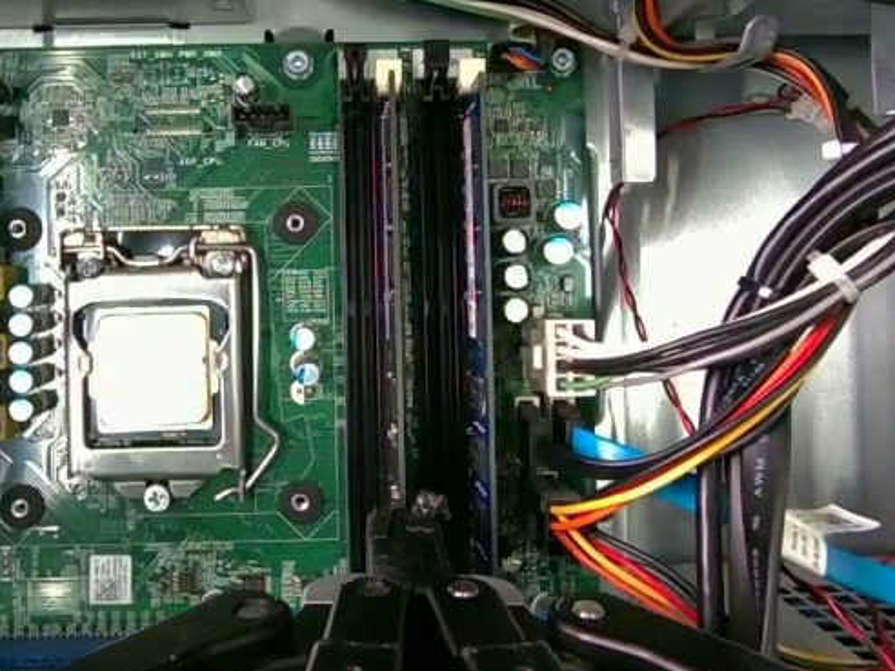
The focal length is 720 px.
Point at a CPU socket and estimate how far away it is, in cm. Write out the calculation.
Pixel: (162, 300)
Opposite edges: (159, 228), (167, 483)
Span in the image = √((167 - 159)² + (483 - 228)²) = 255 px
Real span ≈ 6.7 cm
Depth = focal length · real span / span in the image = 720 · 6.7 / 255 = 18.9 cm
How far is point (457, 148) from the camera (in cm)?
18.4
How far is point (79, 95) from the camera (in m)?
0.196
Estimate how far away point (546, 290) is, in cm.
19.0
